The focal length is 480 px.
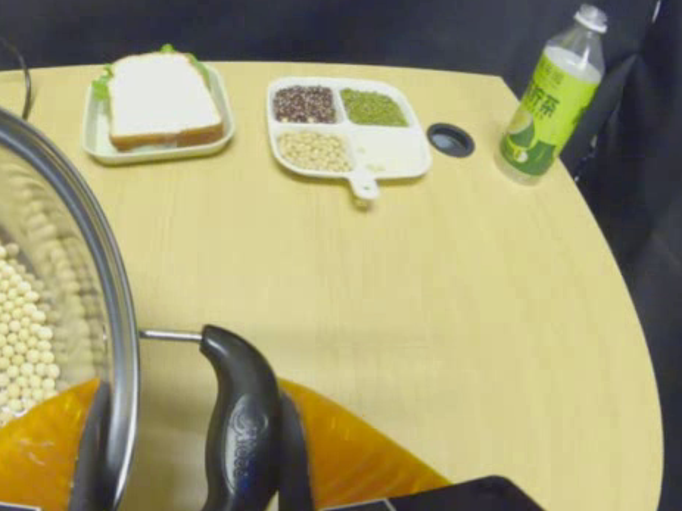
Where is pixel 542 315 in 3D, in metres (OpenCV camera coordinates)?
(0.185, 0.063, 0.397)

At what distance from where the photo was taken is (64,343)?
0.517 ft

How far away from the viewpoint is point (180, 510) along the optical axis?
0.816 feet

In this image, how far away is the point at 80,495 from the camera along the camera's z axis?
0.07 m

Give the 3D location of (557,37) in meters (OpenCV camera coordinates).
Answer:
(0.224, -0.211, 0.373)

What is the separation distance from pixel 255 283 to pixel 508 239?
0.808 feet

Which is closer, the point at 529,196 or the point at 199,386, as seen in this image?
the point at 199,386

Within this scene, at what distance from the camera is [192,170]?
1.380ft

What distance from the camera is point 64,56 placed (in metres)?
0.55

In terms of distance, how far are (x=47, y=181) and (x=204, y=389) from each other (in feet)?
0.71

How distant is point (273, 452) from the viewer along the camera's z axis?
11.2 cm

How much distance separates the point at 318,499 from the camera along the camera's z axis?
3.24 inches

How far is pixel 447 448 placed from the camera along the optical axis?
1.033 feet

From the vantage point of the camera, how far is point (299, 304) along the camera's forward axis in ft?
1.19

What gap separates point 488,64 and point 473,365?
626mm

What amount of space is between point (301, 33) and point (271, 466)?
2.219 ft

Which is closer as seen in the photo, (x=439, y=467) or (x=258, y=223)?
(x=439, y=467)

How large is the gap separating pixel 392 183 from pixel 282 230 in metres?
0.13

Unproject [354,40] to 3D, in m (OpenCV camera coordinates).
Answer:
(0.041, -0.364, 0.664)

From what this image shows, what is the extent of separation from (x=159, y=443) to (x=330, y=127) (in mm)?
358

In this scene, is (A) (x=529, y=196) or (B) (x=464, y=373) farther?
(A) (x=529, y=196)

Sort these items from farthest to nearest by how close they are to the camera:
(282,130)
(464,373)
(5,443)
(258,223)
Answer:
1. (282,130)
2. (258,223)
3. (464,373)
4. (5,443)

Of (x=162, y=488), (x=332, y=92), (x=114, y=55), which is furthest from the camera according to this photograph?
(x=114, y=55)
